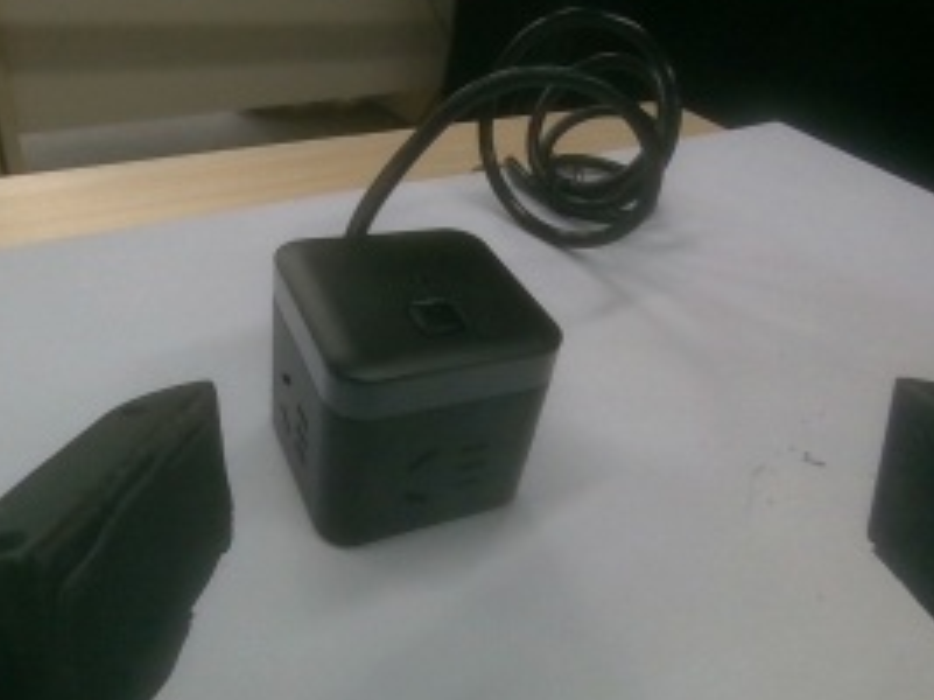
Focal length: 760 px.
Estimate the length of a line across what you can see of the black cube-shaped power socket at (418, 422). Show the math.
True span ≈ 7.8 cm
Edges: (418, 232), (418, 526)
Span in pixels = 526 − 232 = 294 px
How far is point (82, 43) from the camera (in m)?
1.251
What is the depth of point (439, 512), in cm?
20.1
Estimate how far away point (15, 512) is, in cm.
6.5
